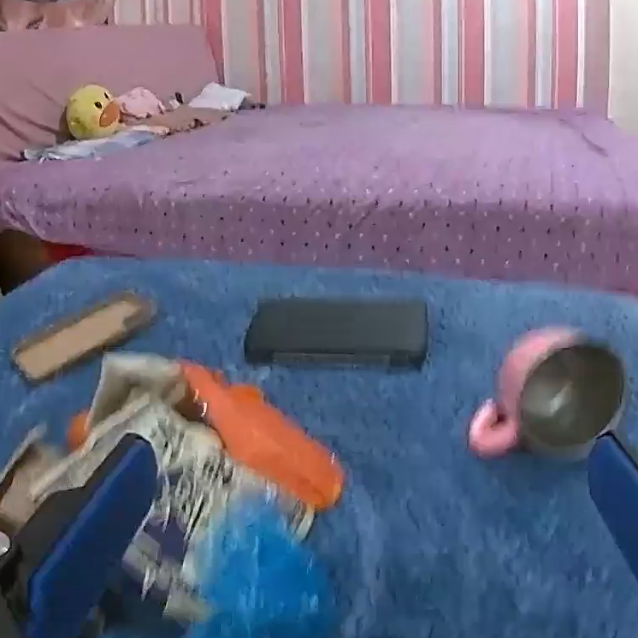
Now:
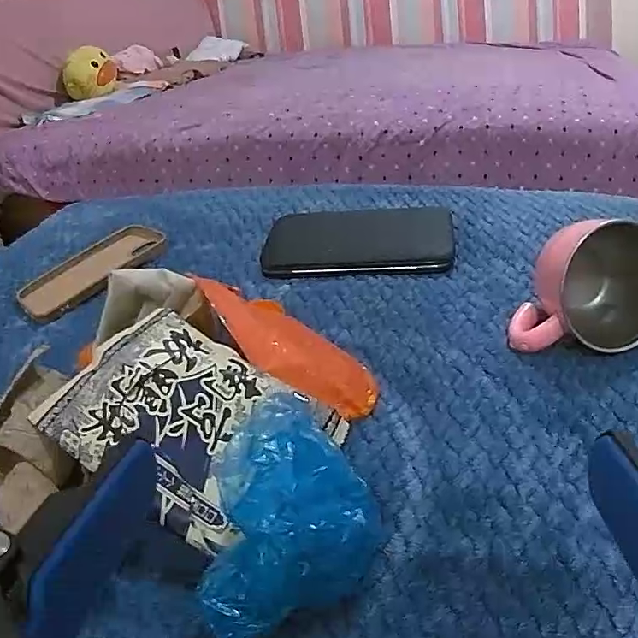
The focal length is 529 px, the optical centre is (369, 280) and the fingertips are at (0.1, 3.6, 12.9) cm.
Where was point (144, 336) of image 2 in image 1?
[133, 423]
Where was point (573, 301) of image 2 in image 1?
[531, 405]
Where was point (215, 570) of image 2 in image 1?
[190, 636]
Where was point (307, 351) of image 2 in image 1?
[281, 439]
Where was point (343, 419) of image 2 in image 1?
[309, 509]
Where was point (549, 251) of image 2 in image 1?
[514, 354]
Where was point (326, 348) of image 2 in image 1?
[299, 437]
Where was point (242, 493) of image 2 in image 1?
[215, 571]
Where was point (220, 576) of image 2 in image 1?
out of view
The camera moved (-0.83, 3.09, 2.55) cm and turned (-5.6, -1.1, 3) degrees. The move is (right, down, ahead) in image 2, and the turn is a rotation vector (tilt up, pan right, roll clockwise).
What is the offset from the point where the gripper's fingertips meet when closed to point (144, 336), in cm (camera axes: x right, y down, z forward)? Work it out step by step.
In image 1: (133, 423)
Lens distortion: too large to triangulate
Depth ≈ 24.2 cm
Right of the camera ≈ -11.1 cm
Down from the camera ≈ 2.7 cm
From the fingertips = (right, down, depth) - fingertips = (-11.1, 2.7, 24.2) - (0.1, 3.6, 12.9) = (-11.2, -0.9, 11.3) cm
Between the fingers? no
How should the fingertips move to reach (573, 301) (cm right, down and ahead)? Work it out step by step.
In image 1: (531, 405)
Lens distortion: too large to triangulate
Depth ≈ 32.5 cm
Right of the camera ≈ 13.2 cm
Down from the camera ≈ 1.4 cm
From the fingertips = (right, down, depth) - fingertips = (13.2, 1.4, 32.5) - (0.1, 3.6, 12.9) = (13.1, -2.2, 19.6) cm
Between the fingers? no
